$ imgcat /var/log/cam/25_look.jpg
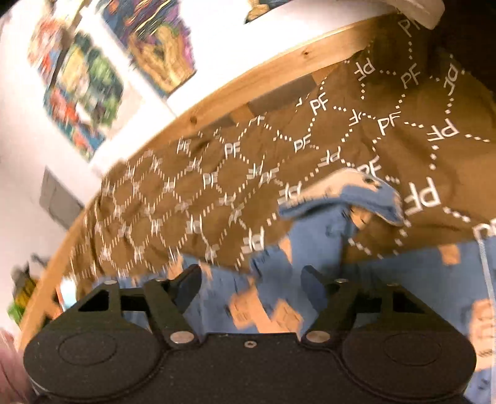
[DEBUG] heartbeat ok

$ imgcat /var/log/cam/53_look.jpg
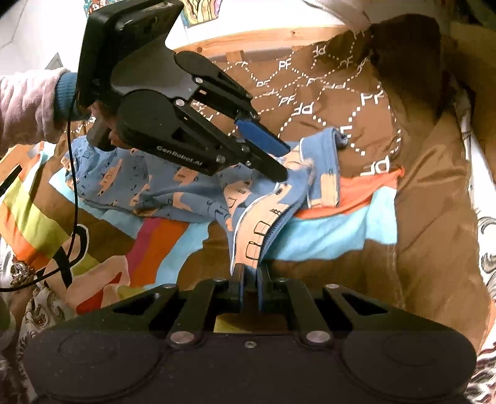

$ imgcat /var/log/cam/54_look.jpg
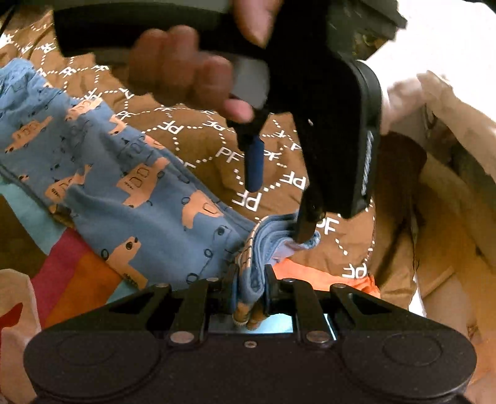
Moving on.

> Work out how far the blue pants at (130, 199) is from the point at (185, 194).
The distance from the blue pants at (130, 199) to the point at (185, 194) is 6.2 centimeters.
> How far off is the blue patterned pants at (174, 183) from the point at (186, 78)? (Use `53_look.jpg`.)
The distance from the point at (186, 78) to the blue patterned pants at (174, 183) is 19.3 centimeters.
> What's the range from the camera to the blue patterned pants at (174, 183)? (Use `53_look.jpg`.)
The depth of the blue patterned pants at (174, 183) is 33.4 centimeters.
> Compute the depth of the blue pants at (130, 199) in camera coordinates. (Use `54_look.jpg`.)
Relative to the camera, the blue pants at (130, 199) sits at a depth of 22.4 centimeters.
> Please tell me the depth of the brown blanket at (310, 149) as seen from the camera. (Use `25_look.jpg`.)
From where the picture was taken, the brown blanket at (310, 149) is about 30.8 centimeters away.
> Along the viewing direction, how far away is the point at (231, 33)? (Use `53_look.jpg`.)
The estimated depth of the point at (231, 33) from the camera is 47.8 centimeters.
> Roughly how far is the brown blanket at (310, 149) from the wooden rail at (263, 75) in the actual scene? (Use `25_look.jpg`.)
Between the brown blanket at (310, 149) and the wooden rail at (263, 75), the distance is 18.2 centimeters.
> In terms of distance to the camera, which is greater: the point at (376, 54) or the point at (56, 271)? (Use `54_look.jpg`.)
Seen from the camera, of the point at (376, 54) and the point at (56, 271) the further one is the point at (376, 54).
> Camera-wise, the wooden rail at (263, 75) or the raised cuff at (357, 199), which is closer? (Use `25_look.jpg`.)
Weighing the wooden rail at (263, 75) against the raised cuff at (357, 199) for camera distance, the nearer is the raised cuff.
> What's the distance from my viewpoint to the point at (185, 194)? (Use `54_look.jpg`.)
The depth of the point at (185, 194) is 25.0 centimeters.
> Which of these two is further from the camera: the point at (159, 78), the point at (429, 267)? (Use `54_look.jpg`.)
Of the point at (159, 78) and the point at (429, 267), the more distant from the viewpoint is the point at (429, 267).
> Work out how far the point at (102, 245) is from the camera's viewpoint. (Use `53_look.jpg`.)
The point at (102, 245) has a depth from the camera of 31.3 centimeters.
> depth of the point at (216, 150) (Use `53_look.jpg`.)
Looking through the camera, the point at (216, 150) is about 16.2 centimeters away.
